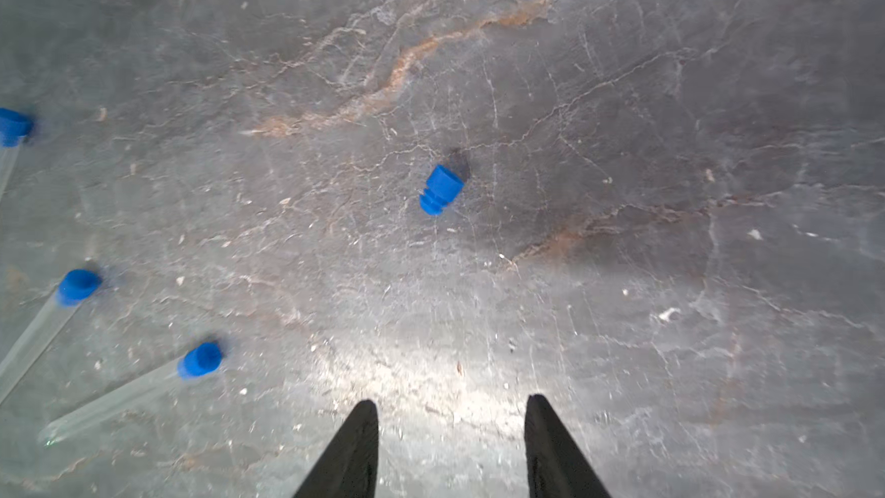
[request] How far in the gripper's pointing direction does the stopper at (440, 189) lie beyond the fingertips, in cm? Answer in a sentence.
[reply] The stopper at (440, 189) lies ahead of the gripper tips, along the gripper axis, by 9.0 cm.
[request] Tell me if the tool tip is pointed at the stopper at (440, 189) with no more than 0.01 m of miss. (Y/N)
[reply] N
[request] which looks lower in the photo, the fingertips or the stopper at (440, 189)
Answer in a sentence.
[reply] In the photo, the fingertips appear lower than the stopper at (440, 189).
